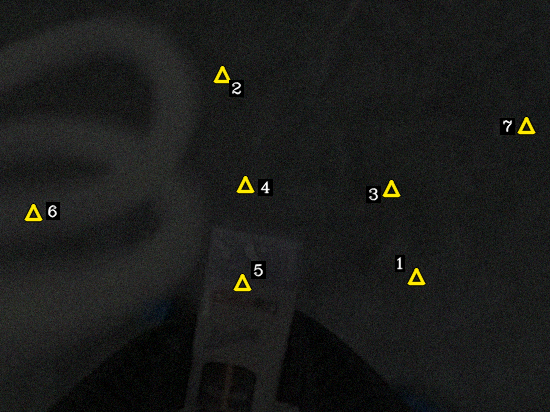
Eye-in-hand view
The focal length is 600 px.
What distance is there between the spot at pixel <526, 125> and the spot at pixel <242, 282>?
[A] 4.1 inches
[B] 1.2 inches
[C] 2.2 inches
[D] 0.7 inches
[A]
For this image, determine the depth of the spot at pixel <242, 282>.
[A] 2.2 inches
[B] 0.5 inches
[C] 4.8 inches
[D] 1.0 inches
[C]
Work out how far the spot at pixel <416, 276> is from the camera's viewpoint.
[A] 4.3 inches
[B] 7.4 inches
[B]
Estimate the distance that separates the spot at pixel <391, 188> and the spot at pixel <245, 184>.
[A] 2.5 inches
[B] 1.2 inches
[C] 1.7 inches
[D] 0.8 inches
[C]
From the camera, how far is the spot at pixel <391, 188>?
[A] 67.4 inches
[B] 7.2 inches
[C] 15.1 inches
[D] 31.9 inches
[B]
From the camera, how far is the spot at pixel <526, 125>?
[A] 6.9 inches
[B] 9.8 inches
[A]
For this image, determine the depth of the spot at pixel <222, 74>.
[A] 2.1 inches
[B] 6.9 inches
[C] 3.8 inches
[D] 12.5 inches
[B]
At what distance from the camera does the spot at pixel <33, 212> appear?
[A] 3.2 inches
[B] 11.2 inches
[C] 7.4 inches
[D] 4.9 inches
[C]
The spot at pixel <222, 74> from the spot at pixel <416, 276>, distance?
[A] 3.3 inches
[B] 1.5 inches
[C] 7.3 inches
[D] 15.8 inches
[A]
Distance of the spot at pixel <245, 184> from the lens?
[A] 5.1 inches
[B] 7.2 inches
[B]
